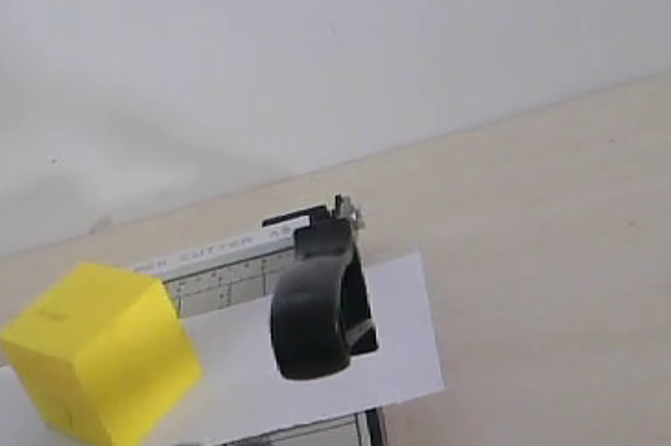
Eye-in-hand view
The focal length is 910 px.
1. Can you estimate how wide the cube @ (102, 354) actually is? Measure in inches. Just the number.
3.4
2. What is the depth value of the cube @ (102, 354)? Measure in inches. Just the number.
15.6
